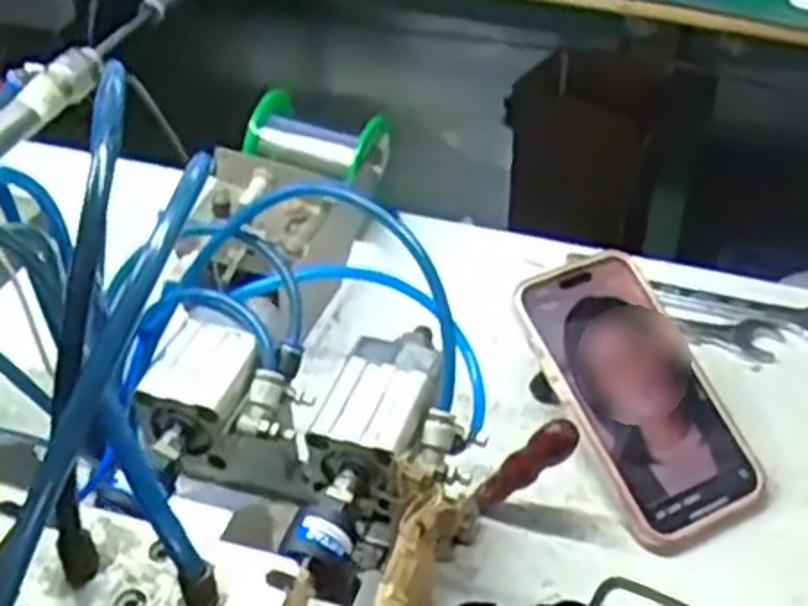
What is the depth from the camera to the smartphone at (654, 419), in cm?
53.1
